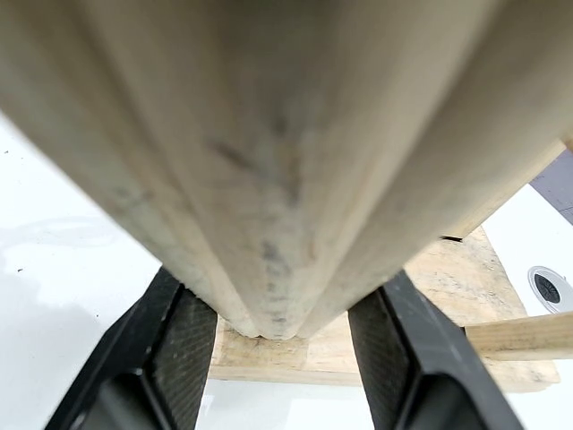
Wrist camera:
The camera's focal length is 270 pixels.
The surface at (83, 379) sits 2.2 in from the camera.
The surface at (12, 101) sits 1.3 in from the camera.
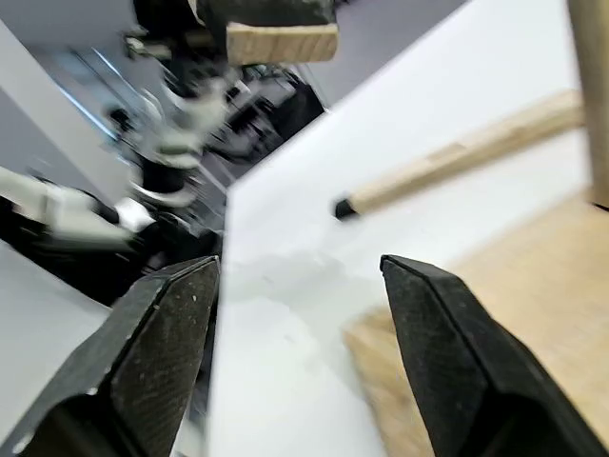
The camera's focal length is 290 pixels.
The surface at (166, 158) sits 13.2 in from the camera.
The surface at (186, 69) sits 9.3 in from the camera.
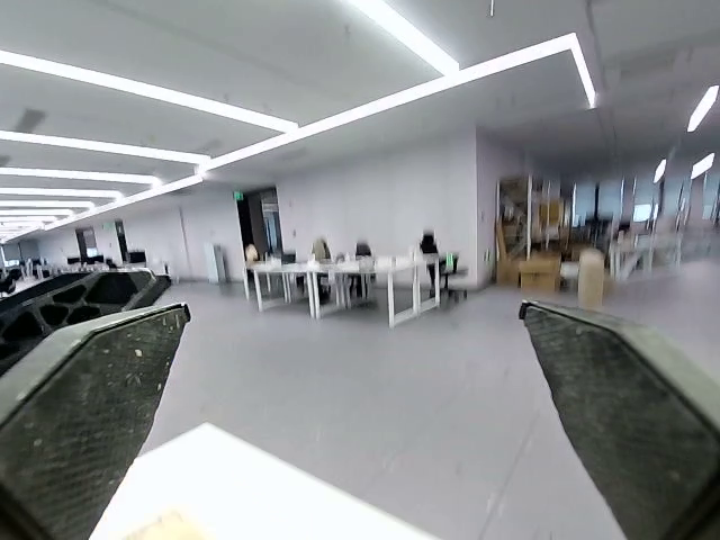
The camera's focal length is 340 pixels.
The surface at (581, 438) sits 2.9 in from the camera.
The surface at (582, 314) sits 3.0 in from the camera.
